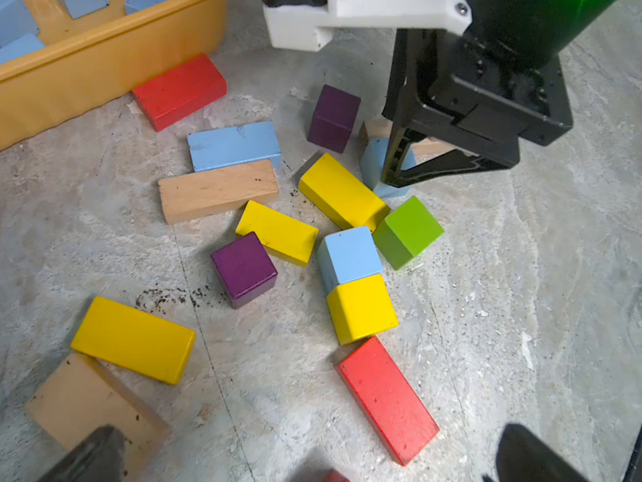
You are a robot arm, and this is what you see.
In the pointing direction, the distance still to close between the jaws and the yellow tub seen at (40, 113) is 6.9 inches.
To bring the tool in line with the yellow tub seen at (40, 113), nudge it left.
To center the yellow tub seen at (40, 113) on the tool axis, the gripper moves 6.6 inches left and 1.5 inches up.
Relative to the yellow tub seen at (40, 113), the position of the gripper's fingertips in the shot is lower.
